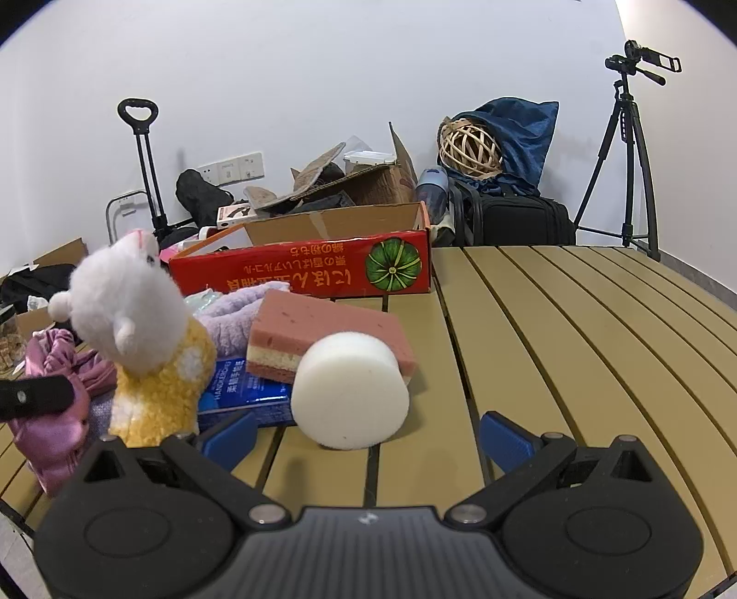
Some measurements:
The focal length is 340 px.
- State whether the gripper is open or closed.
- The gripper is open.
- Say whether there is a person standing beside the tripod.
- No, there is nobody standing beside the tripod.
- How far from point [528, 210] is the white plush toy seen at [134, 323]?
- Around 76.4 cm.
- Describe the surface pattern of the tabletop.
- Parallel slats with dark gaps
